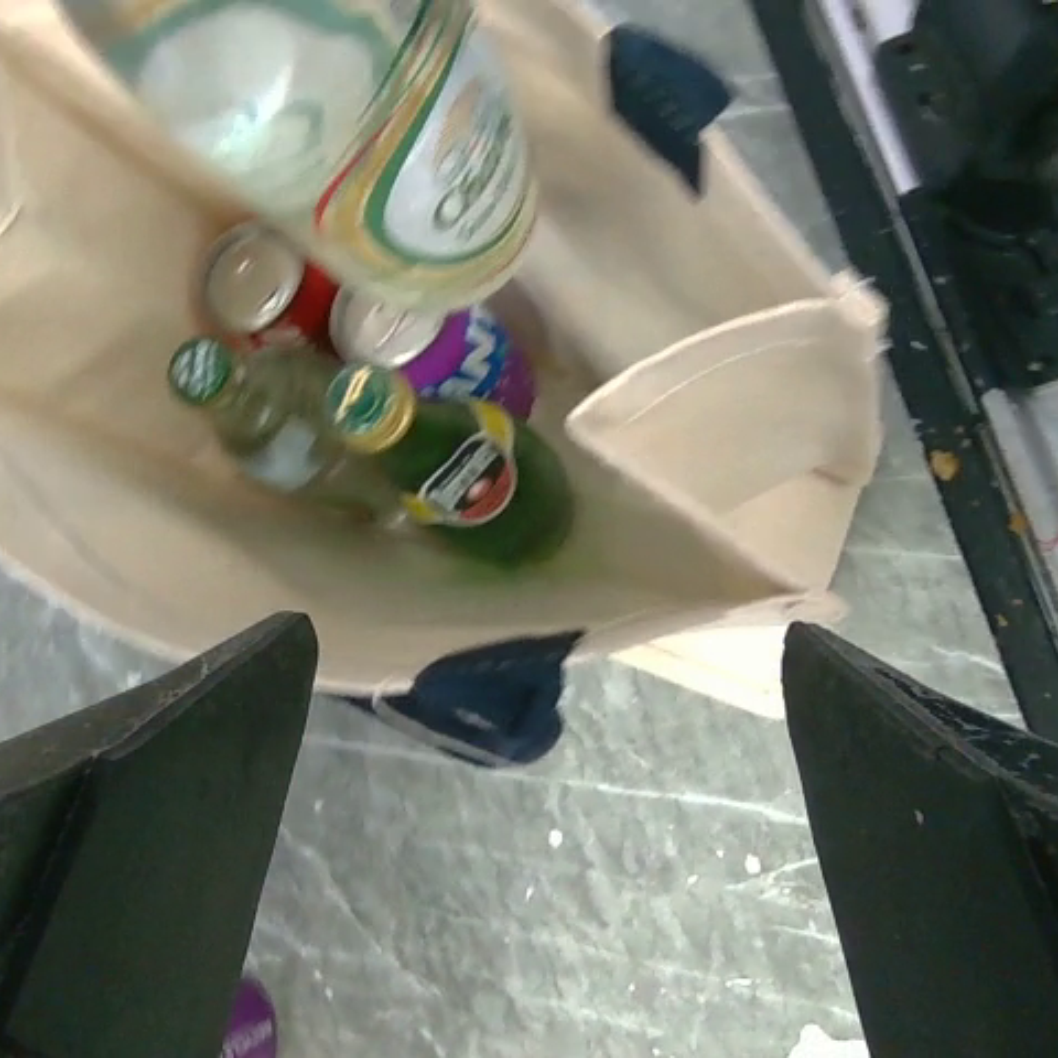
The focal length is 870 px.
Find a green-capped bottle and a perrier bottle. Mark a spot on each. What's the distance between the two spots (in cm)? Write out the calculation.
Green-capped bottle: at (261, 397), depth ≈ 33.7 cm
Perrier bottle: at (477, 474), depth ≈ 33.4 cm
Offset in the image plane ≈ 9.0 cm
Depth offset = 33.7 − 33.4 = 0.3 cm
Distance = √(offset in the image plane² + depth offset²) = √(9.0² + 0.3²) = 9.0 cm
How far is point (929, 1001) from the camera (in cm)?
9.1
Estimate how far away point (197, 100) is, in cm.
13.6
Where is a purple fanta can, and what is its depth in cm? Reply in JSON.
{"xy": [461, 353], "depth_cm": 37.2}
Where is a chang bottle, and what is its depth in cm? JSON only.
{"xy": [360, 122], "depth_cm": 15.5}
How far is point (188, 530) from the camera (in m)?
0.302
